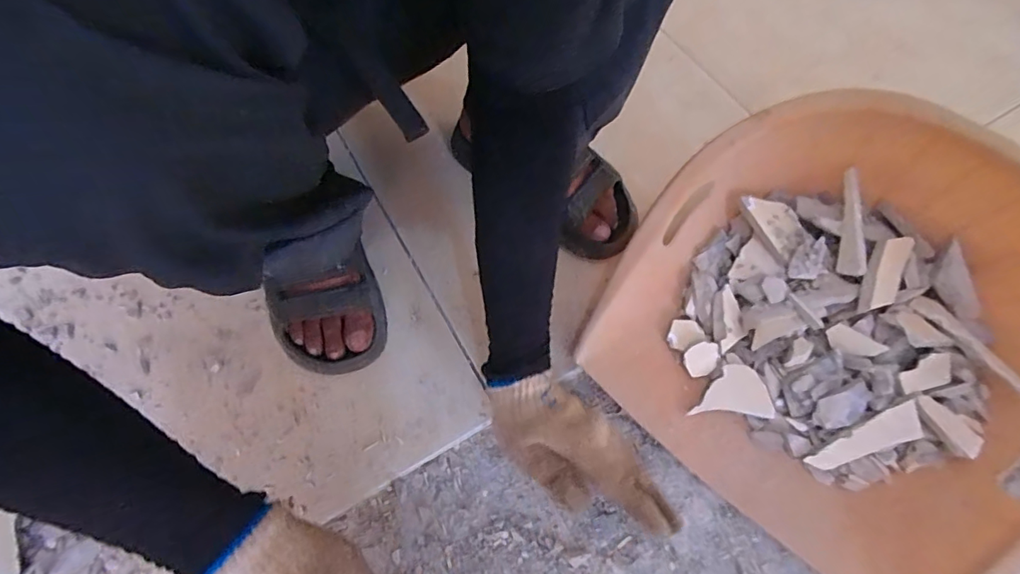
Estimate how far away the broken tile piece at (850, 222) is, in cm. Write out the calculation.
Edge pixels: (854, 167), (845, 275)
Physical size ≈ 11.3 cm
Size in pixels = √((854 - 845)² + (275 - 167)²) = 108 px
Focal length ≈ 490 px
Distance from the camera = focal length · physical size / size in pixels = 490 · 11.3 / 108 = 51.3 cm
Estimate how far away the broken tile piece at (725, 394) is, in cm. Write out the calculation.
Edge pixels: (689, 411), (775, 415)
Physical size ≈ 8.9 cm
Size in pixels = √((775 - 689)² + (415 - 411)²) = 86 px
Distance from the camera = focal length · physical size / size in pixels = 490 · 8.9 / 86 = 50.7 cm
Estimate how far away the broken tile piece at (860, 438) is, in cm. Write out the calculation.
Edge pixels: (803, 460), (920, 420)
Physical size ≈ 11.8 cm
Size in pixels = √((920 - 803)² + (460 - 420)²) = 124 px
Distance from the camera = focal length · physical size / size in pixels = 490 · 11.8 / 124 = 46.6 cm
